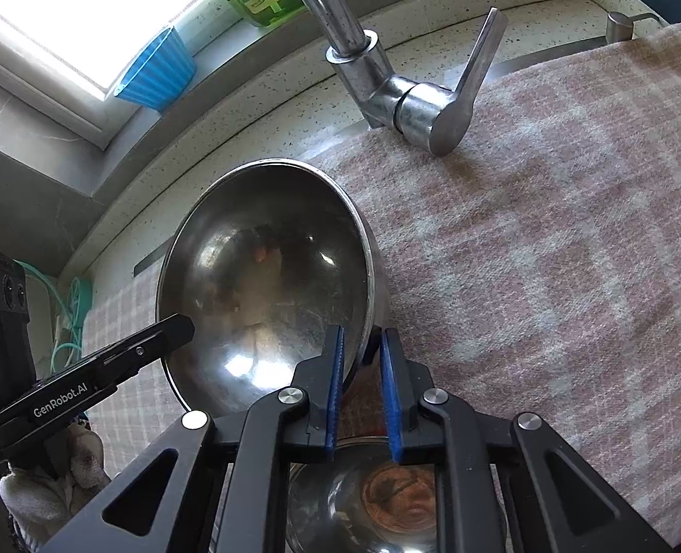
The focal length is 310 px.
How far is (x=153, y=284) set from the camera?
305mm

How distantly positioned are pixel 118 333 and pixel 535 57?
0.563 meters

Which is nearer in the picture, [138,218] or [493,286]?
[493,286]

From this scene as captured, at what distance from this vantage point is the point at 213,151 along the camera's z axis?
36.1 cm

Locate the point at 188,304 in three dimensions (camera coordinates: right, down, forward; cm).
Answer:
(-9.7, 1.9, 18.2)

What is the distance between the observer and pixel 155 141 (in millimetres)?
327

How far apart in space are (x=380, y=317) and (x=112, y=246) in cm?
55.5

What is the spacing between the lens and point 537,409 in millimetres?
136

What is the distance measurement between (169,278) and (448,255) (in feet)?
0.567

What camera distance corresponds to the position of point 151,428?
26.2 cm

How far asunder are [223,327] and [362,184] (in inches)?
5.28

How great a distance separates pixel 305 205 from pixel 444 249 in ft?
0.277

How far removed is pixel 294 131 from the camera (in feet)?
0.990

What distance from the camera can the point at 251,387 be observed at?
0.537 ft

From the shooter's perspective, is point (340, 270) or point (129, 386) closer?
point (340, 270)

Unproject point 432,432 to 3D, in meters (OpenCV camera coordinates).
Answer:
(0.023, 0.040, 0.070)

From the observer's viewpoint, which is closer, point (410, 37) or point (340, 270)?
point (340, 270)

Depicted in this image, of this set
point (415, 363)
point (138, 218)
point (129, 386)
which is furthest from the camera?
point (138, 218)

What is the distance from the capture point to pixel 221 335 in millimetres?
180

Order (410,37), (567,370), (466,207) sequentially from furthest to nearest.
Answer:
(410,37) → (466,207) → (567,370)

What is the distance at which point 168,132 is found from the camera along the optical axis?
12.69 inches

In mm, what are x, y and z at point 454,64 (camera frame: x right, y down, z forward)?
(109, -207, 236)

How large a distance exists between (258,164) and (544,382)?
198mm
